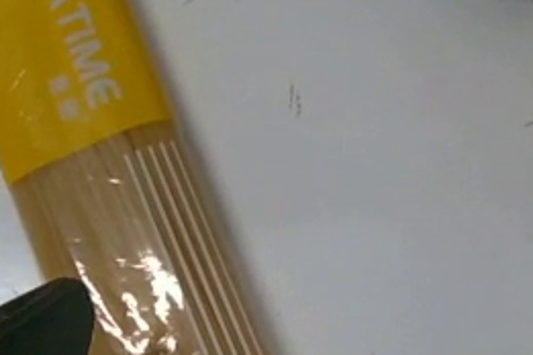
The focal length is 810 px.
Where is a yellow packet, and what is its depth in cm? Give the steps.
Pixel: (109, 190)
Edges: (28, 232), (194, 169)
Span in pixels = √((194 − 28)² + (232 − 169)²) = 178 px
True span ≈ 8.0 cm
Depth = focal length × true span / span in pixels = 810 × 8.0 / 178 = 36.4 cm
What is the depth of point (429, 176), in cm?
39.6
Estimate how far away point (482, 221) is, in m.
0.392
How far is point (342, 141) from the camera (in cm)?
39.7
